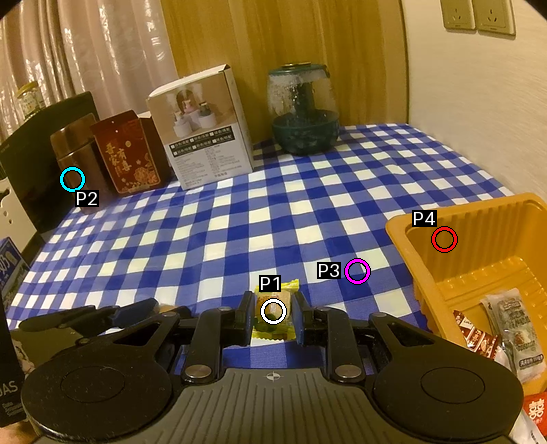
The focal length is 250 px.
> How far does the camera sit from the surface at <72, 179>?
39.2 cm
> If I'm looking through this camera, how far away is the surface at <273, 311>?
13.3 cm
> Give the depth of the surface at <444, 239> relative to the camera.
17.6 cm
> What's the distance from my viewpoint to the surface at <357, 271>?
22.9 cm
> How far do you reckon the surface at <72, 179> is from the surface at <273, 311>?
50.5 cm
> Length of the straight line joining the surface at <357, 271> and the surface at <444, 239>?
8.7 cm
